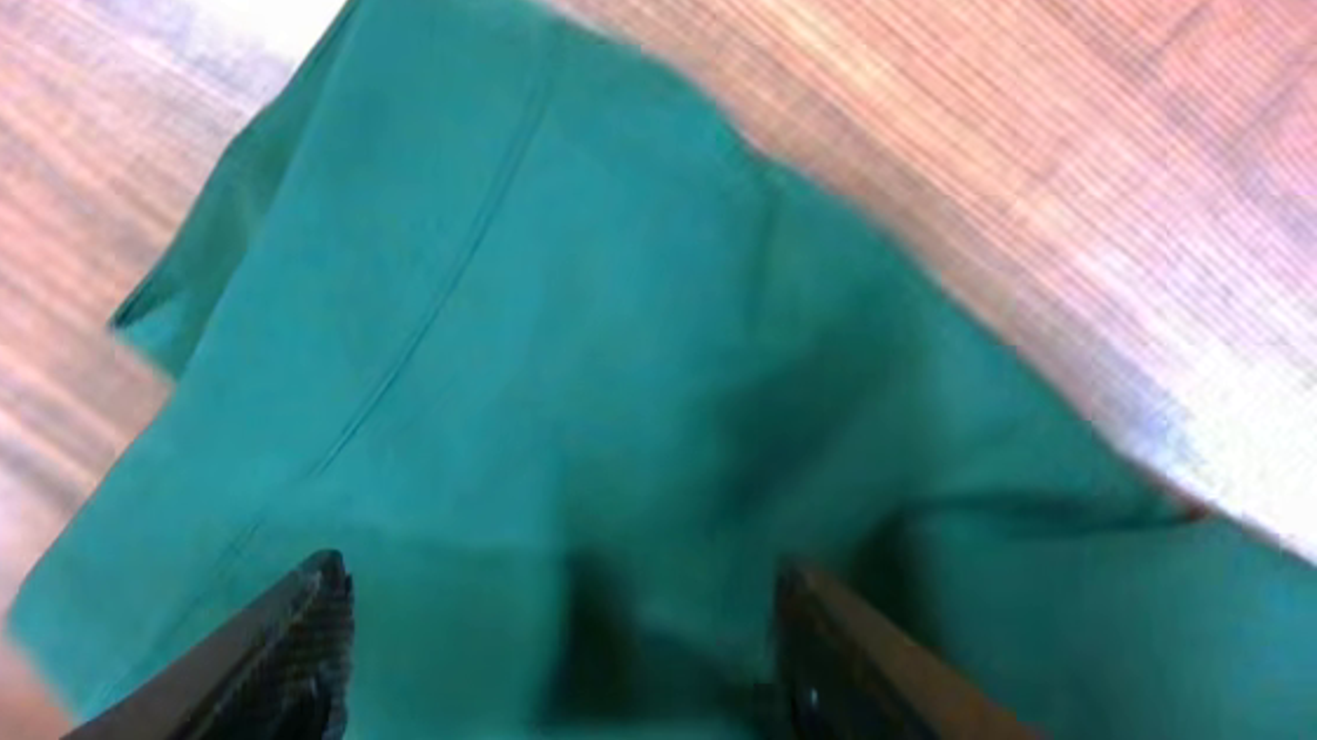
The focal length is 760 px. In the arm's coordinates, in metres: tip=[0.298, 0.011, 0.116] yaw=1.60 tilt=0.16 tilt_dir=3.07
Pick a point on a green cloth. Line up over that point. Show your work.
Green cloth: pixel (578, 374)
Where the gripper would land: (557, 313)
Gap right in the picture ≈ 0.006 m
Gap up in the picture ≈ -0.018 m
Picture right, in the arm's axes = (cos(yaw), sin(yaw)) = (cos(1.60), sin(1.60)) = (-0.029, 1.000)
Picture up, in the arm's axes = (-sin(yaw), cos(yaw)) = (-1.000, -0.029)
Move = gap right × picture right + gap up × picture up = 0.006 × (-0.029, 1.000) + (-0.018) × (-1.000, -0.029) = (0.018, 0.007) m
New position = tip + move = (0.298, 0.011) + (0.018, 0.007) = (0.316, 0.018) m
Distance to move = √(0.018² + 0.007²) = 0.019 m
Lined up before the move (within 0.02 m)? 0.019 < 0.02, so yes
